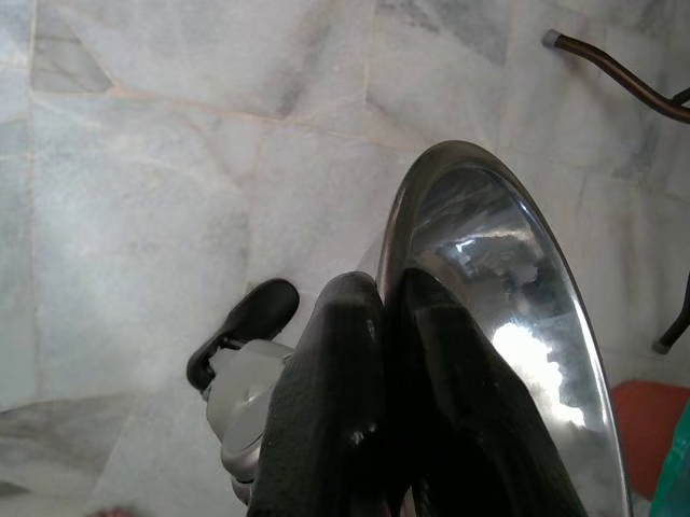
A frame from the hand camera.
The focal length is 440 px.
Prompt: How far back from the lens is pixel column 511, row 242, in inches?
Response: About 7.3 inches from the camera.

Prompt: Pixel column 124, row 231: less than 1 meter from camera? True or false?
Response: true

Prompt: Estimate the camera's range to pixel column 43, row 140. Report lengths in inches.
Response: It's about 22.5 inches away.

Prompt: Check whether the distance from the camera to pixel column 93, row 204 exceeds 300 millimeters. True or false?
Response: true

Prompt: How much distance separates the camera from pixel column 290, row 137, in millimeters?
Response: Roughly 654 millimeters.

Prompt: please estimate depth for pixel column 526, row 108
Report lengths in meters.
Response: Close to 0.787 meters.

